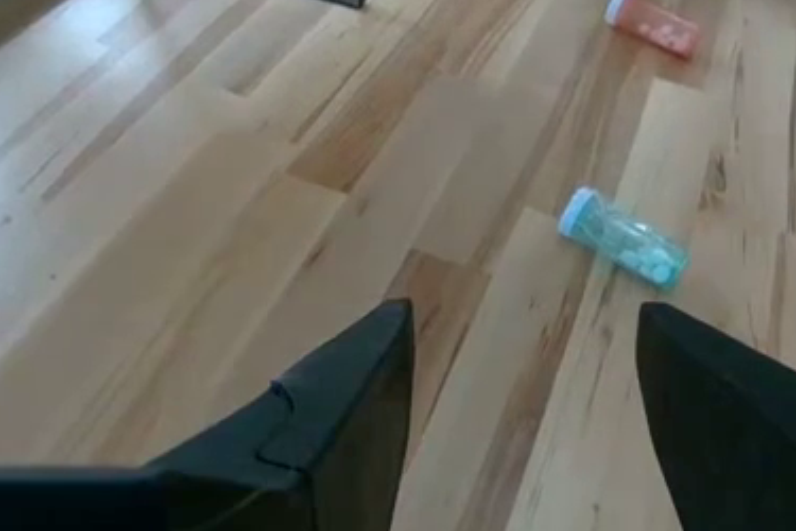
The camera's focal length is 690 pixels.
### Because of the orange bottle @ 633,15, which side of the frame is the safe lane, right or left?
Left

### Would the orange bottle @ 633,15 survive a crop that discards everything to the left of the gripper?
Yes

